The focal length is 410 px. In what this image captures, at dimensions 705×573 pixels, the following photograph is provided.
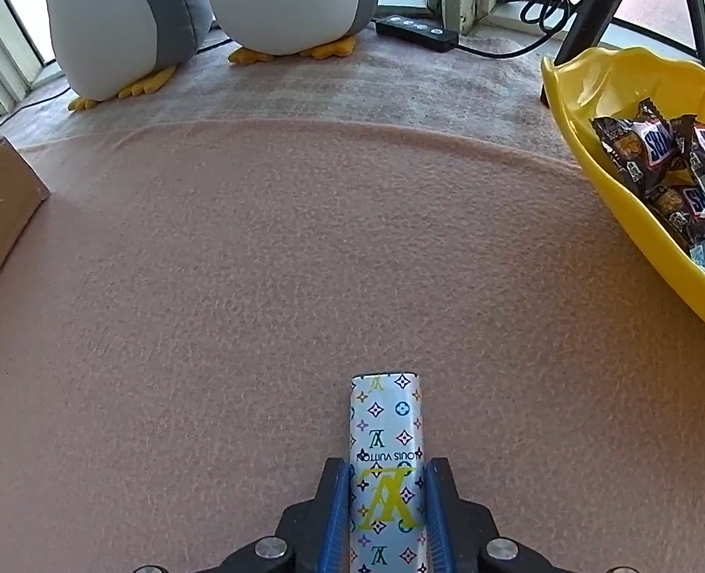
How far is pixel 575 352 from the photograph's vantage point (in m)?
0.13

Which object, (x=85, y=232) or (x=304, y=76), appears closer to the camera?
(x=85, y=232)

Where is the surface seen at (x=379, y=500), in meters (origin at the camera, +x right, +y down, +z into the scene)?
(0.007, 0.059, 0.103)

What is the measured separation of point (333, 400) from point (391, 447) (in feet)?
0.10

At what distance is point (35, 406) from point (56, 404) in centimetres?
1.9

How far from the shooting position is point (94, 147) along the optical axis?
273 mm

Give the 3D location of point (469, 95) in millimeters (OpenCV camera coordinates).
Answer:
(67, -119, 224)

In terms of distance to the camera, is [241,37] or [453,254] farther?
[241,37]

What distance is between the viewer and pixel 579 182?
0.17 metres

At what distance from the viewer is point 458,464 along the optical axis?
118 millimetres

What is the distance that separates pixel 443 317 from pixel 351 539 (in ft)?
0.27

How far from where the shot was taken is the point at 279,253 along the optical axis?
0.17 m

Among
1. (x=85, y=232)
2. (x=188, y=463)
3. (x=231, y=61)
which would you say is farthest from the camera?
(x=231, y=61)

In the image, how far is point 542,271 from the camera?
0.492ft

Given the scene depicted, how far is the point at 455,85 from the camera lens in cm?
23.1

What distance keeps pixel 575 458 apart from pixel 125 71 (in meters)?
0.42

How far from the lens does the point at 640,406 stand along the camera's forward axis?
11.6 centimetres
